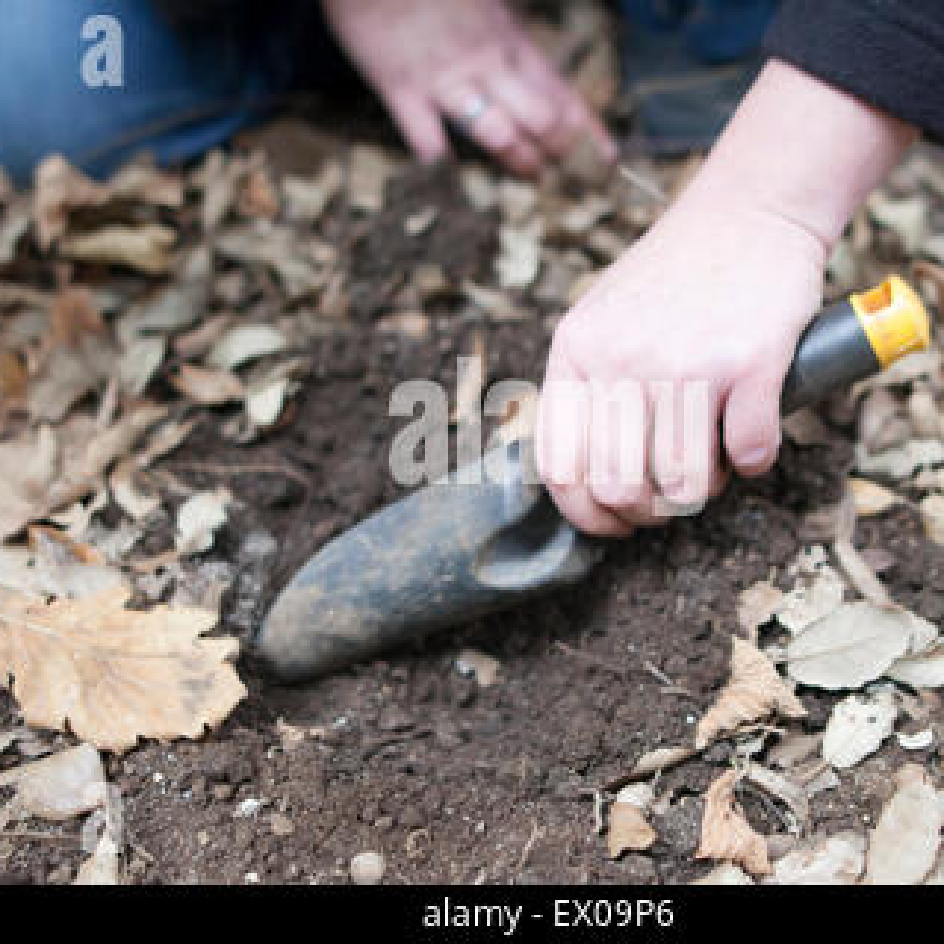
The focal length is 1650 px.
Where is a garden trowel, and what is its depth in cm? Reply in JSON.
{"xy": [514, 520], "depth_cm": 62.6}
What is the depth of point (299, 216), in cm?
78.8
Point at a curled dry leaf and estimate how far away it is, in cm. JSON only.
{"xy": [92, 662], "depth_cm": 60.6}
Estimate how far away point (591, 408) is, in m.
0.591
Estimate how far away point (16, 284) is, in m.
0.762
